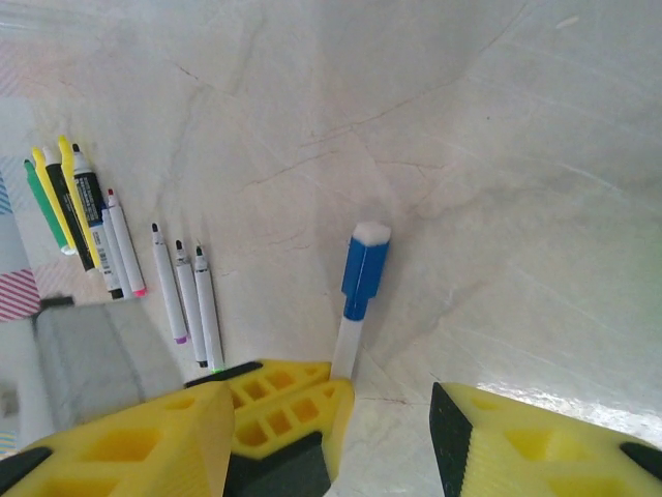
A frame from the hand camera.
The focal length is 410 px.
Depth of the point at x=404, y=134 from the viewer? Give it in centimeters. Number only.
14.3
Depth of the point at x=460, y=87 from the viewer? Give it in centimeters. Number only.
12.6
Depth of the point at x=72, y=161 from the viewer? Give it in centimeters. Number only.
33.8
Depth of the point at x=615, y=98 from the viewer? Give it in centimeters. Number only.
10.2
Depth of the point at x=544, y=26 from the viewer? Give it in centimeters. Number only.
10.8
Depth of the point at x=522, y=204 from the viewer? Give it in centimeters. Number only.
12.3
